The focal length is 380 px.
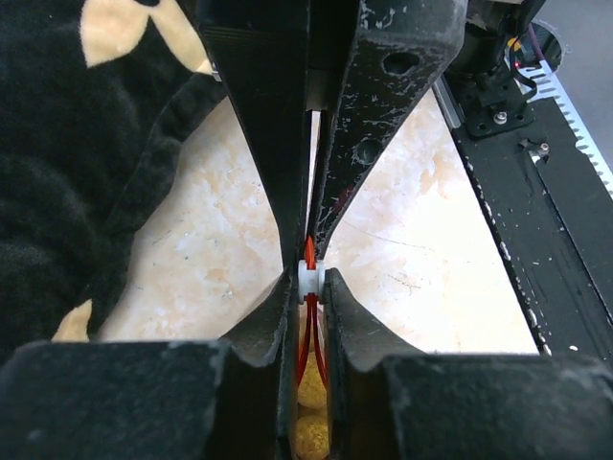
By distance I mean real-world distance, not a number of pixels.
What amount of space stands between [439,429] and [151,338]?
387 millimetres

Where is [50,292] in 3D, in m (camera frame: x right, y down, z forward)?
(-0.213, 0.051, 0.302)

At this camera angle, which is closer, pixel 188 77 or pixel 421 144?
pixel 188 77

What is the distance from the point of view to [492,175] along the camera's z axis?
382mm

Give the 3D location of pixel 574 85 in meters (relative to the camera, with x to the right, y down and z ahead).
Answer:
(0.288, -0.159, 0.405)

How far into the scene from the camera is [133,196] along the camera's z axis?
0.346 metres

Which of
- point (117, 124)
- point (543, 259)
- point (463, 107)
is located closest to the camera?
point (117, 124)

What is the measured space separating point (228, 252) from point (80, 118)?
0.176 m

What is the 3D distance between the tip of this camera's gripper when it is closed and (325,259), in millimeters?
226

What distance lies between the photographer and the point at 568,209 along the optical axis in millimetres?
359

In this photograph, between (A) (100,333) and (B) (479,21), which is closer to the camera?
(B) (479,21)

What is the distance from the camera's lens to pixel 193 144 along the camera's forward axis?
1.439 ft

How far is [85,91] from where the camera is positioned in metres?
0.296

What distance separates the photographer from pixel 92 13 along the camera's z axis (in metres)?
0.296

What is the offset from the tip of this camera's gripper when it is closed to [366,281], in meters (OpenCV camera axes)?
(0.052, 0.030, 0.213)

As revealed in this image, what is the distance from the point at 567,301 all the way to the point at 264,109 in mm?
355

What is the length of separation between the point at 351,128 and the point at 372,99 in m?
0.012

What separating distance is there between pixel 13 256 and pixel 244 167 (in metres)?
0.225

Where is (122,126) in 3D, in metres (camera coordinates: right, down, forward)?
(-0.165, -0.091, 0.324)

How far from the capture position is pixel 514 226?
1.188 ft

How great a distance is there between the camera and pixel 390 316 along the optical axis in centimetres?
34.9

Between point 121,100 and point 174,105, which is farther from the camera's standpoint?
point 174,105

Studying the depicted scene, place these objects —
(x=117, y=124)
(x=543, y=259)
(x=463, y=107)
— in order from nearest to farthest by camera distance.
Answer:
(x=117, y=124), (x=543, y=259), (x=463, y=107)

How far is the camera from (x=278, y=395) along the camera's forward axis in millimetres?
72

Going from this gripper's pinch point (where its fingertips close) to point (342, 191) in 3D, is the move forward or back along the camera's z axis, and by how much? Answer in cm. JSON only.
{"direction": "back", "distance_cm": 2.9}

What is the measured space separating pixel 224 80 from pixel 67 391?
2.87 inches

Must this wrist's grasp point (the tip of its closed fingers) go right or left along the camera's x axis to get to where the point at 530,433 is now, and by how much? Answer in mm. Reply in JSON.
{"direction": "right", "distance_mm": 16}
